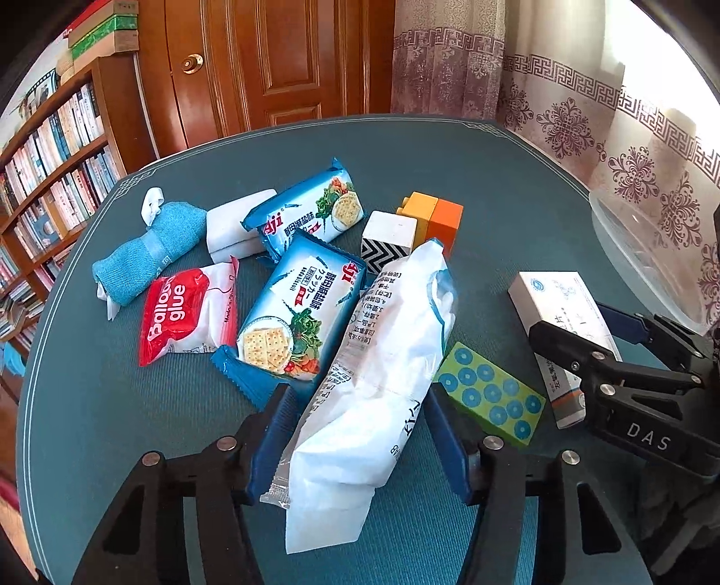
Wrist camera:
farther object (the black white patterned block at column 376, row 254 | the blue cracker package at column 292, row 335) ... the black white patterned block
